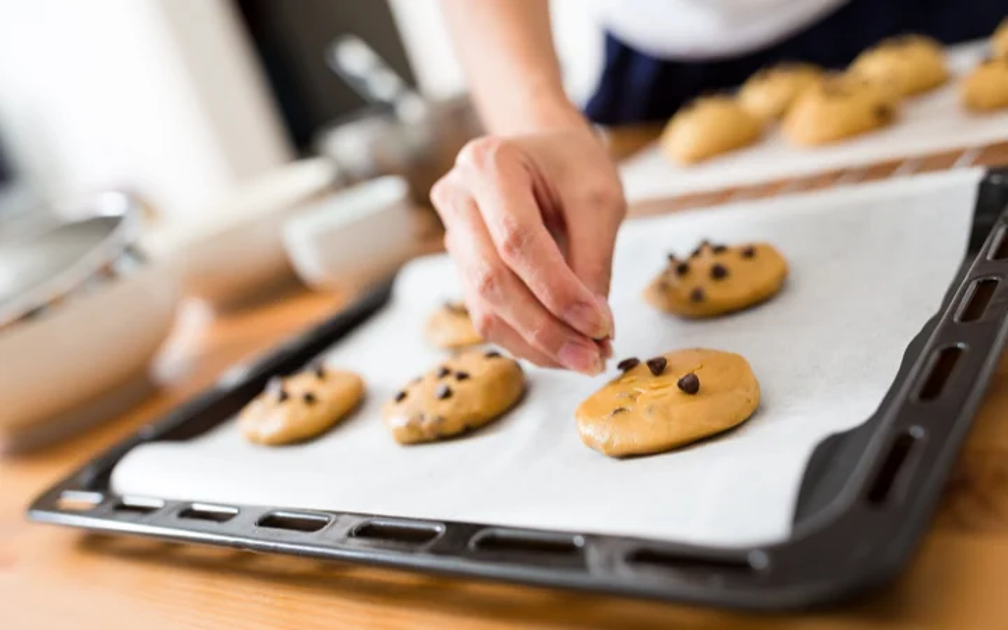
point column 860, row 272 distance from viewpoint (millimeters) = 558
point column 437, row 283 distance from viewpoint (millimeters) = 709
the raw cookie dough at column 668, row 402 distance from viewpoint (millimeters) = 487
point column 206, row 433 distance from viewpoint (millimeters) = 639
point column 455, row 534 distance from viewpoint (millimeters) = 432
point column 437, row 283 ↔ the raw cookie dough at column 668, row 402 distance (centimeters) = 24
